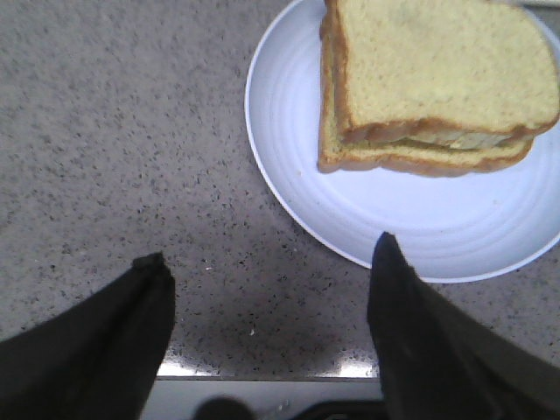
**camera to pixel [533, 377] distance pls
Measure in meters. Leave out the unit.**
0.067

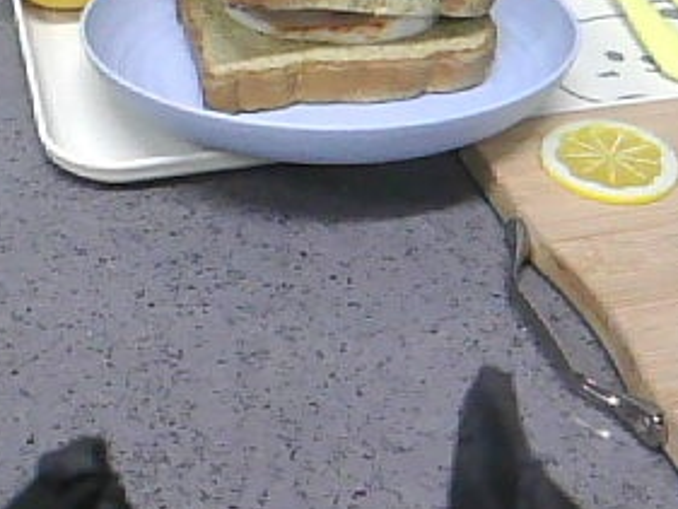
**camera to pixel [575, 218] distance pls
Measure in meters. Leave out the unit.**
0.469

